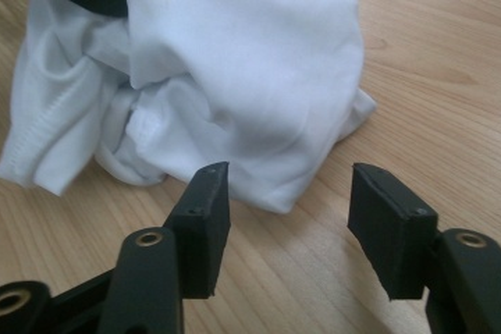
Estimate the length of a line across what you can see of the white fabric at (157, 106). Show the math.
Physical size ~ 15.0 cm
Edge pixels: (11, 106), (373, 106)
Size in the image = 373 - 11 = 362 px
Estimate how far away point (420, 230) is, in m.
0.067
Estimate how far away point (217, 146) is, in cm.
10.5
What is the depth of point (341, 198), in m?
0.127
